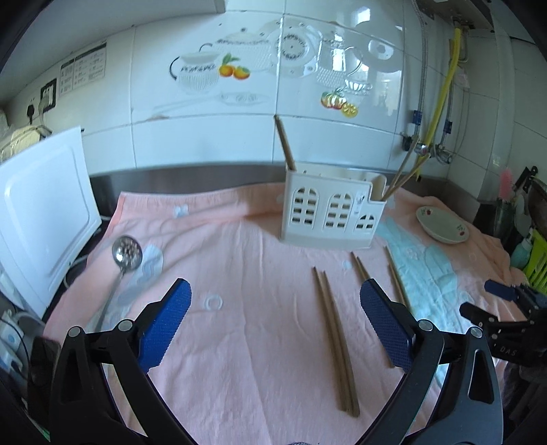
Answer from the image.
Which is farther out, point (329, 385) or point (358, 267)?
That's point (358, 267).
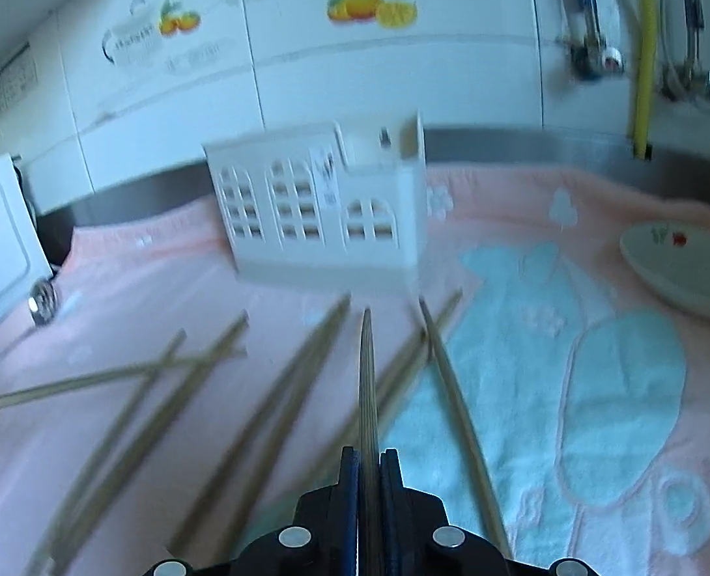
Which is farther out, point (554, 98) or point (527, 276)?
That's point (554, 98).
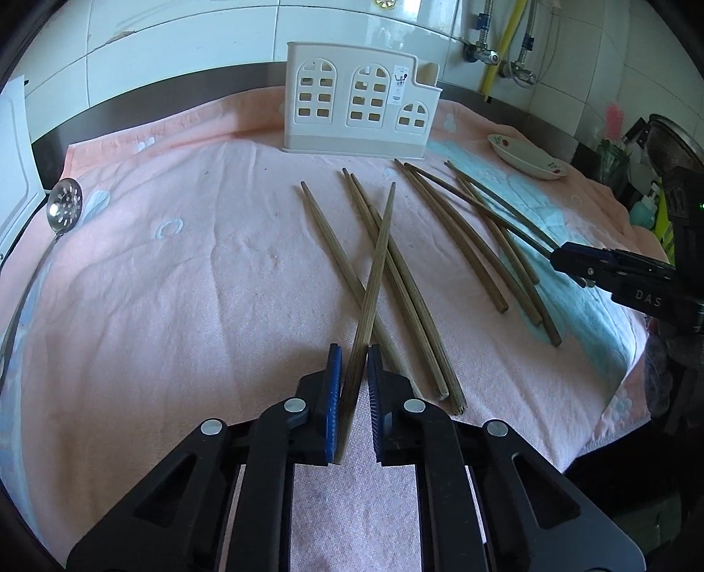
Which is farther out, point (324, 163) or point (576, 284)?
That's point (324, 163).
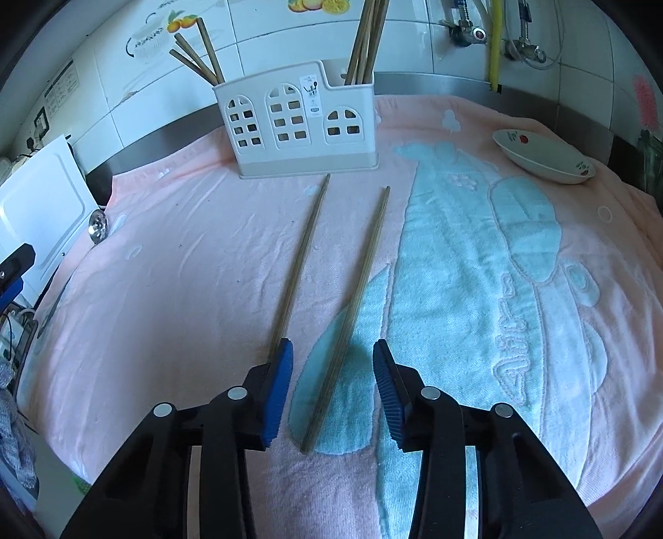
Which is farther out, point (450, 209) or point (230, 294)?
That's point (450, 209).
